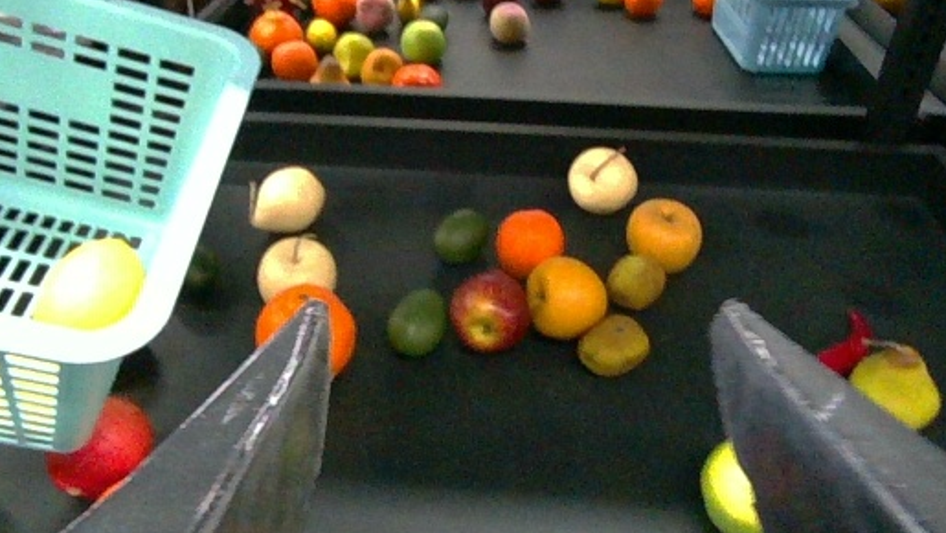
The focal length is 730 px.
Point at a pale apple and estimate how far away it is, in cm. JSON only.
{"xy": [603, 181], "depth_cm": 94.0}
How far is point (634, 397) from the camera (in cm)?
70.7
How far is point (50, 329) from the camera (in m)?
0.33
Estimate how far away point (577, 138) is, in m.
1.01
